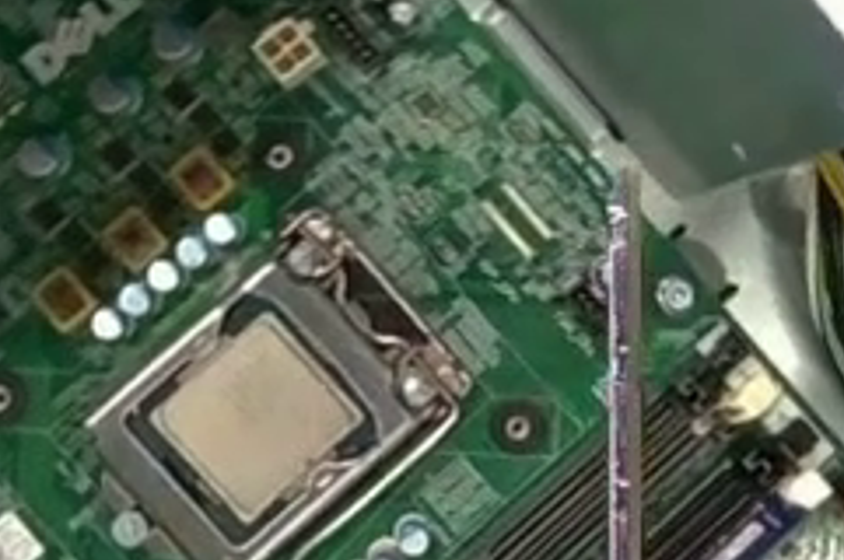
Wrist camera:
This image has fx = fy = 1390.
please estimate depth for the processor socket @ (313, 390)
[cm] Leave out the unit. 28.2
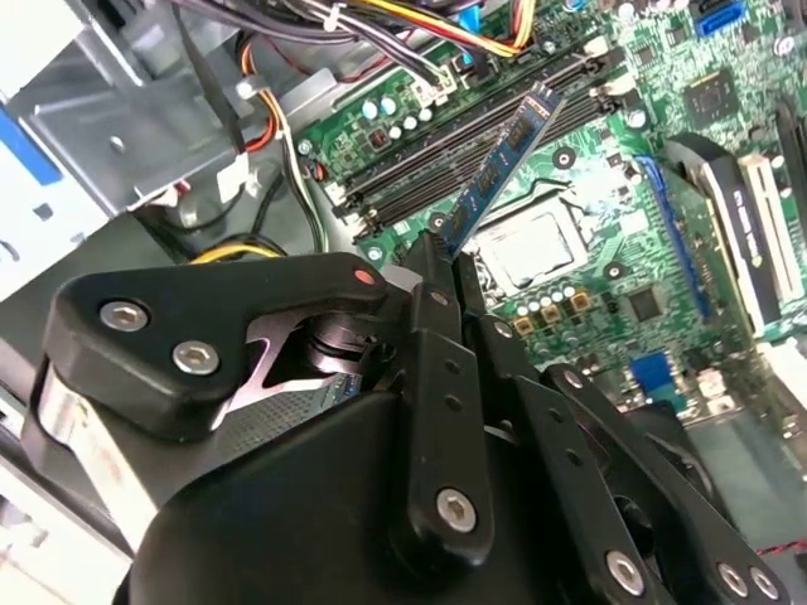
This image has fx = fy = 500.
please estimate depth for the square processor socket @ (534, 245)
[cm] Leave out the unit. 28.3
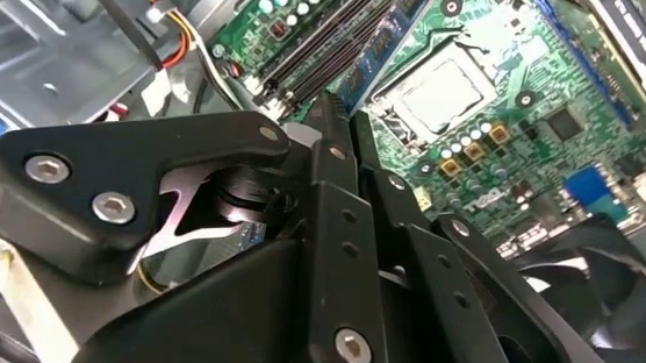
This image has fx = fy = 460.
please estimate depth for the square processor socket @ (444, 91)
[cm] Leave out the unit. 27.7
